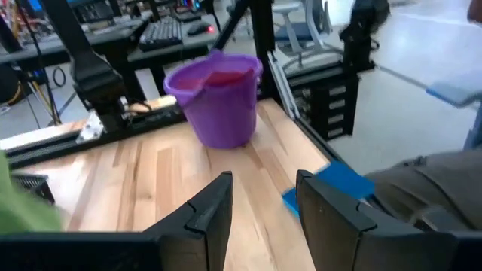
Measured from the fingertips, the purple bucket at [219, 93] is 28.1 cm away.
